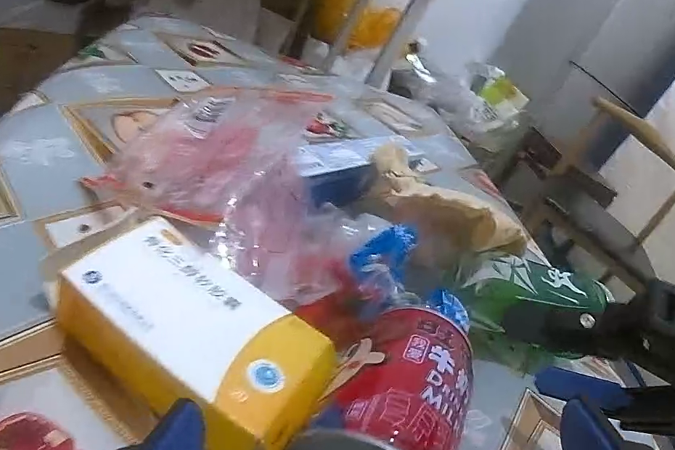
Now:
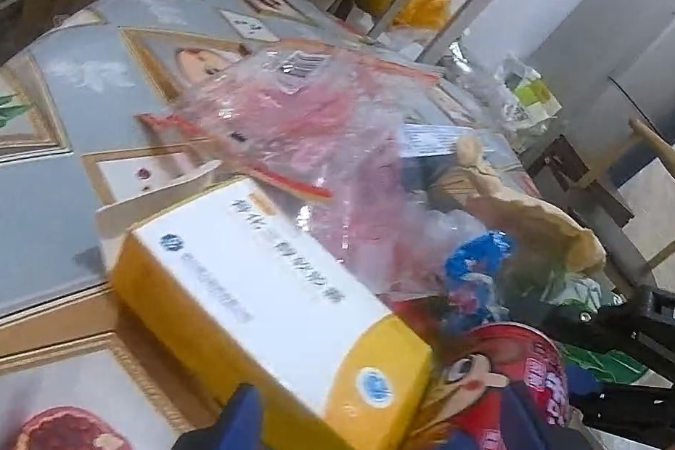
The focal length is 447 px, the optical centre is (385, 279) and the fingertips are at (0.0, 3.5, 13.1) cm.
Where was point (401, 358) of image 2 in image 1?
[295, 349]
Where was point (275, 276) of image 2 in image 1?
[180, 293]
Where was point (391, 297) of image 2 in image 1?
[298, 299]
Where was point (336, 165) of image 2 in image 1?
[231, 192]
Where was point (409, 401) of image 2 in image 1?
[305, 385]
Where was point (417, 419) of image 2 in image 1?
[311, 401]
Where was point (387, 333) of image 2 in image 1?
[282, 329]
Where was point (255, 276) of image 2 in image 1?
[163, 295]
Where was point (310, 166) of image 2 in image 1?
[211, 198]
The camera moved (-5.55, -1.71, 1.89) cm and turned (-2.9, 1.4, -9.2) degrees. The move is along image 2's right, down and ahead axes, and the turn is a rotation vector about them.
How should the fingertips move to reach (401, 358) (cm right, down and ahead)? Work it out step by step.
Same point in image 1: (295, 349)
Lens distortion: small
Corrected for the turn = (295, 349) rotated by (2.9, -1.4, 9.2) degrees = (276, 310)
Shift in x = 276 - 401 = -125 px
Pixels from centre = 276 - 385 = -109 px
Depth = (focal length * move right - pixels from centre * move ahead) / shift = (447 * (-5.55) - (-109) * 1.89) / (-125) = (-2480.85 - (-206.01)) / (-125) = -2274.84 / (-125) = 18.2 cm
Right of the camera = (x - centre x) * depth / focal length = (401 - 385) * 18.2 / 447 = 0.7 cm
Down from the camera = (y - centre y) * depth / focal length = (358 - 279) * 18.2 / 447 = 3.2 cm
Offset = (right, down, depth) - fingertips = (0.7, 3.2, 18.2) - (0.0, 3.5, 13.1) = (0.7, -0.3, 5.1) cm
Between the fingers? no
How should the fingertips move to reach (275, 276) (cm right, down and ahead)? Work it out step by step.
Same point in image 1: (180, 293)
Lens distortion: too large to triangulate
Depth by eye ≈ 16.6 cm
Right of the camera = (x - centre x) * depth / focal length = (275 - 385) * 16.6 / 447 = -4.1 cm
Down from the camera = (y - centre y) * depth / focal length = (276 - 279) * 16.6 / 447 = -0.1 cm
Offset = (right, down, depth) - fingertips = (-4.1, -0.1, 16.6) - (0.0, 3.5, 13.1) = (-4.1, -3.6, 3.5) cm
Between the fingers? no
